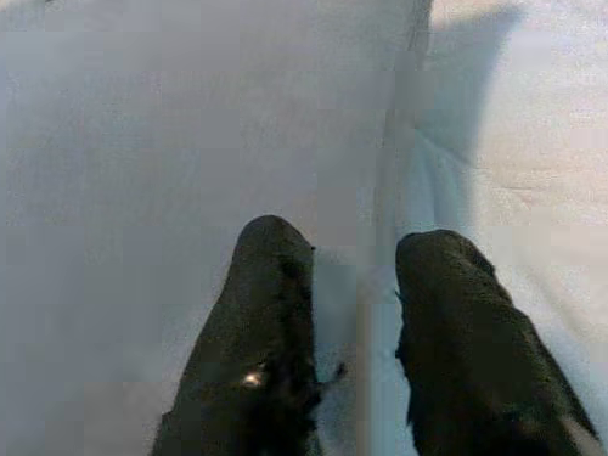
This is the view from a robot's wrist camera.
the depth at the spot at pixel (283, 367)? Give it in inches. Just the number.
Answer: 2.5
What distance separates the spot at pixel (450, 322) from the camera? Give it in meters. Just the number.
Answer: 0.068
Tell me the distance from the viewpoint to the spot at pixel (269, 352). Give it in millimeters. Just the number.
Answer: 63
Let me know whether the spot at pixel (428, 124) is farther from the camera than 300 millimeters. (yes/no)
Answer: No.
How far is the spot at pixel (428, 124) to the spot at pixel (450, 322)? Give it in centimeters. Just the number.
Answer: 18.2
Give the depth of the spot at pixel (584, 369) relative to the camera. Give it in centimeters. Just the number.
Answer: 17.2
